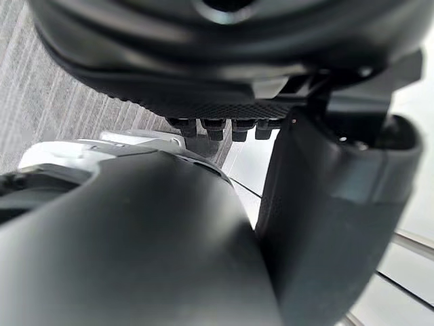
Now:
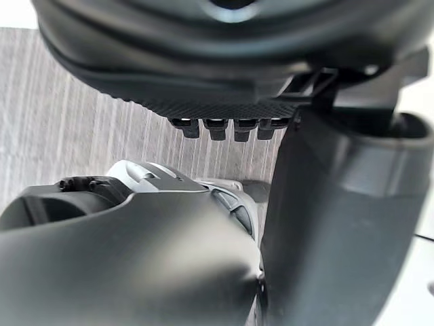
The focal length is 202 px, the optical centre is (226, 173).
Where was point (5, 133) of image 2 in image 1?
out of view
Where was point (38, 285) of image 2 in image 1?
out of view
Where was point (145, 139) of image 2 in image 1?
hidden
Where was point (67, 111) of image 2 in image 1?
out of view
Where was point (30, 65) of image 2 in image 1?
out of view
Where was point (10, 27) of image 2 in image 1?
out of view
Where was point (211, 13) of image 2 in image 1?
moved
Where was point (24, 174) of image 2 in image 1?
out of view
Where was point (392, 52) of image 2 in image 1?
on the gripper
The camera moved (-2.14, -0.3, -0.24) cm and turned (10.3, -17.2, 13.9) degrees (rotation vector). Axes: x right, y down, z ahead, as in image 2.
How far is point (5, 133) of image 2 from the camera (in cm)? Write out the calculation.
Match in image 1: out of view, so can't triangulate
Estimated depth ≈ 64.4 cm
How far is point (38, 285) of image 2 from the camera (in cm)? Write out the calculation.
Match in image 1: out of view, so can't triangulate
Estimated depth ≈ 4.0 cm
